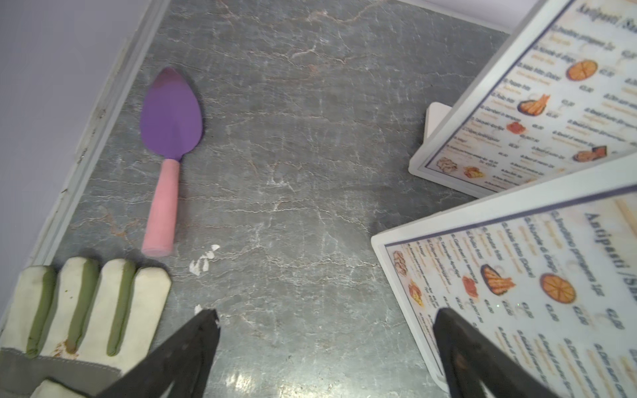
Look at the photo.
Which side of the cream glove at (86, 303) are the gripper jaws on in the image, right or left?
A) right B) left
A
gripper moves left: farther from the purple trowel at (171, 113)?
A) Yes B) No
B
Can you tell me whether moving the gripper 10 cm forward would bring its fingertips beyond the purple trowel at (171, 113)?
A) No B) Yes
A
